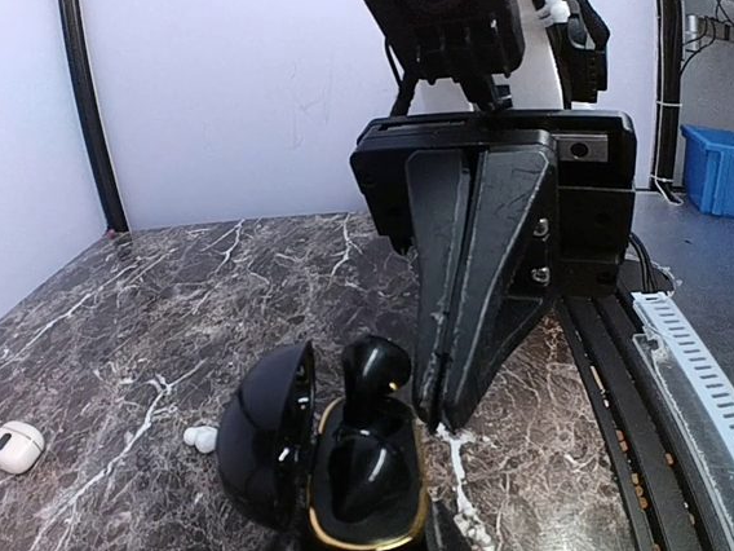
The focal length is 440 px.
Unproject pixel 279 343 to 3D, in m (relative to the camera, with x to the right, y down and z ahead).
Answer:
(-0.077, 0.060, 0.384)

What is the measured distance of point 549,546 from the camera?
0.190m

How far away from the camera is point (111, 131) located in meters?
0.726

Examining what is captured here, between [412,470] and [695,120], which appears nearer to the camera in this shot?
[412,470]

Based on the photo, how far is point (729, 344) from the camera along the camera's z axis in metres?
0.294

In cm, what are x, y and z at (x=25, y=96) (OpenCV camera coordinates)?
(-56.4, -30.3, 54.2)

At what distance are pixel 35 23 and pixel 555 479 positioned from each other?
0.938 meters

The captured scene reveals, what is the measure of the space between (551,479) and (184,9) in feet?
2.619

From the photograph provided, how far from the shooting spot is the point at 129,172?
30.02 inches

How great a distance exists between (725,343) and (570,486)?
220mm

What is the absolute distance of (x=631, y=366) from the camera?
0.997ft

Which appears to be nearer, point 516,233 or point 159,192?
point 516,233

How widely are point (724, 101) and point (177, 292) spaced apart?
98.2 centimetres

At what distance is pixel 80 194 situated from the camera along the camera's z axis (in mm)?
703

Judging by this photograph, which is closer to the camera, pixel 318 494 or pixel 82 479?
pixel 318 494

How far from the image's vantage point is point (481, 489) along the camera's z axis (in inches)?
9.11

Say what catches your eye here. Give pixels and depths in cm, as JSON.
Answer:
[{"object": "black earbud", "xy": [374, 365], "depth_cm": 10.3}]

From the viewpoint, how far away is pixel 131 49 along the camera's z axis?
0.648 metres
